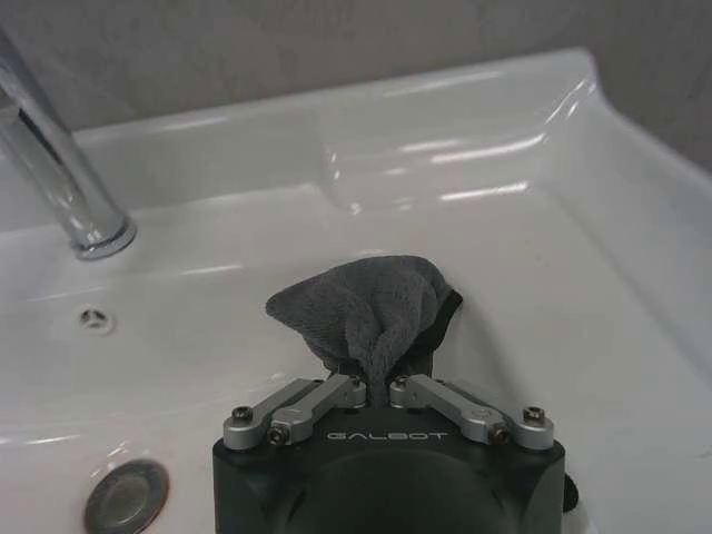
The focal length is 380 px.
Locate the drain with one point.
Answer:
[126,497]

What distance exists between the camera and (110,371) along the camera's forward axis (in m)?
0.30

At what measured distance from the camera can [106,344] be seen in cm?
29.6

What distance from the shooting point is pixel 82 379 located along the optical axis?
0.30 meters

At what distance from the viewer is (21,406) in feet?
0.98

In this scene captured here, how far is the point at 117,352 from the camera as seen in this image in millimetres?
297

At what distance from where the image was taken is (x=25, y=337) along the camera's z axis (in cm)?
29.3

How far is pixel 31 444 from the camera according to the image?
29.4 cm

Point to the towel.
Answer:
[362, 302]
